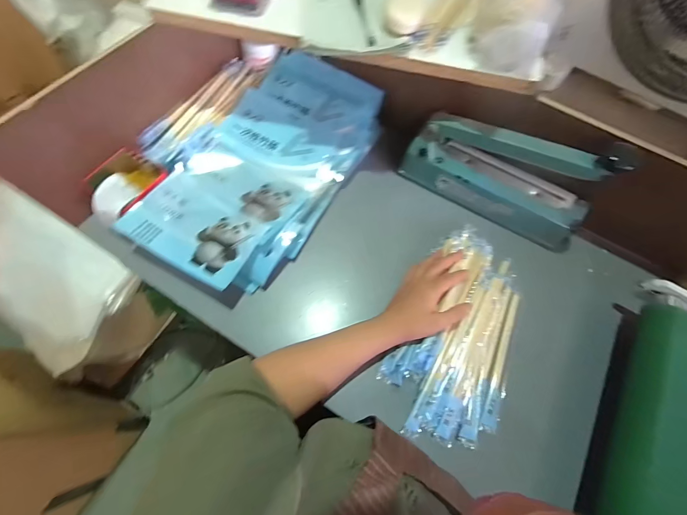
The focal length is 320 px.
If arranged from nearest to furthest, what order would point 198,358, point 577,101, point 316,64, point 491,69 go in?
1. point 491,69
2. point 577,101
3. point 316,64
4. point 198,358

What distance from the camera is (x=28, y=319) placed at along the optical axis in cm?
68.2

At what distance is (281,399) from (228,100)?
518 mm

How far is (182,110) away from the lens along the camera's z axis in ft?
1.855

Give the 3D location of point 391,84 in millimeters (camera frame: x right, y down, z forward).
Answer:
(89, -323, 590)

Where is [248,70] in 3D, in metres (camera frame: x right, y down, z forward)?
(-0.180, -0.354, 0.598)

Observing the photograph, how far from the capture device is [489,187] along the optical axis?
1.730 ft

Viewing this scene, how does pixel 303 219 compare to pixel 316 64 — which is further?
pixel 316 64

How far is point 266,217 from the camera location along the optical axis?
1.606 ft

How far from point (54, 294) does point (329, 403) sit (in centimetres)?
64.8

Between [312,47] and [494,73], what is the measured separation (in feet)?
0.817

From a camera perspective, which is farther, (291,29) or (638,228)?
(638,228)

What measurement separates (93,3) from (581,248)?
1608 mm

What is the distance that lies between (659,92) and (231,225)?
2.051 ft

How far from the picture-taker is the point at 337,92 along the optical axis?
569mm

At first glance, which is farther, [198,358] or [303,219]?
[198,358]

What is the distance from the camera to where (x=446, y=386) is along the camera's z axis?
16.76 inches

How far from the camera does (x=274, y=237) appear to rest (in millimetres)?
485

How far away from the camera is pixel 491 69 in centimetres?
42.4

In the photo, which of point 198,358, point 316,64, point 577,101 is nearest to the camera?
point 577,101

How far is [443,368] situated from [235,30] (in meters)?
0.570

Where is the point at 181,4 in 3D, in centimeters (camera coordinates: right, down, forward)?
(-23.2, -36.2, 45.2)

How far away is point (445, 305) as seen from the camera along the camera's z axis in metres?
0.468
